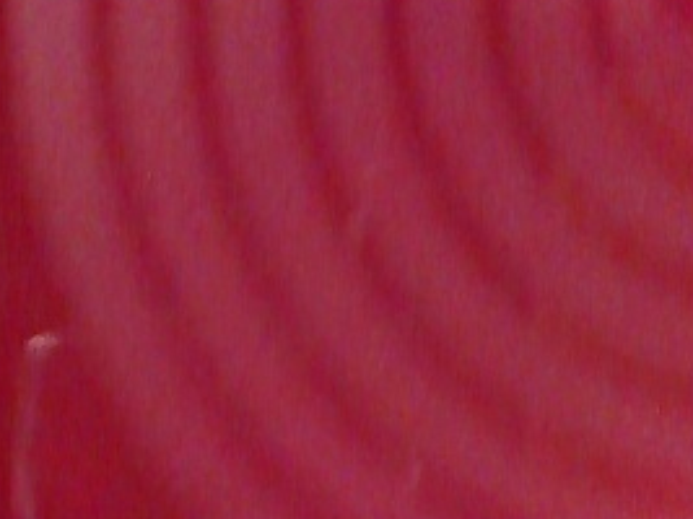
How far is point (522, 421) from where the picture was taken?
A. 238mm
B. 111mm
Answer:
B
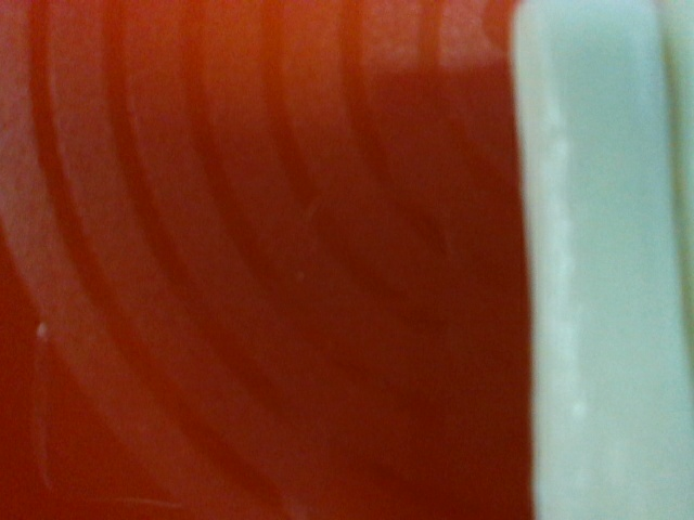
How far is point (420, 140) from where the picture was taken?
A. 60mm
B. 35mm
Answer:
A
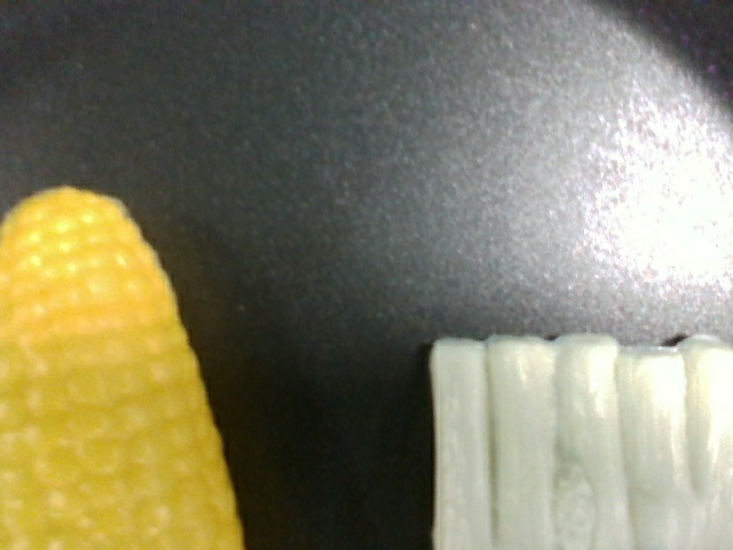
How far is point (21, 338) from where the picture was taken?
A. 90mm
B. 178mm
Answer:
A
